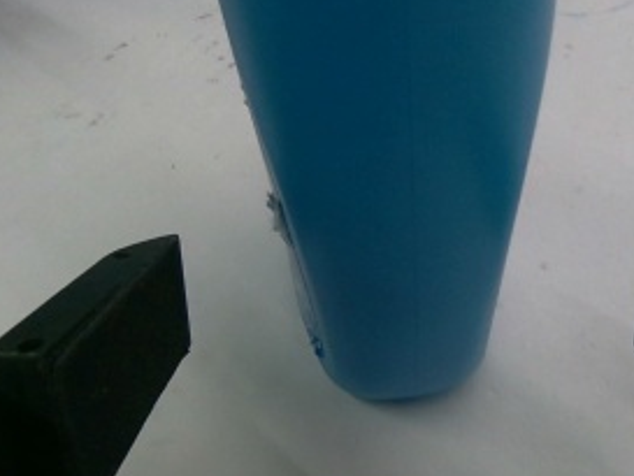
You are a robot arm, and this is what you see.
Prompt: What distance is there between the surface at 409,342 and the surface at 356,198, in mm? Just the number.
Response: 40

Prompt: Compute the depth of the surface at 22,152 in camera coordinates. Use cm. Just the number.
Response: 21.4

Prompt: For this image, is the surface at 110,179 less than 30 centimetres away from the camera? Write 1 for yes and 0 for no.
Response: 1

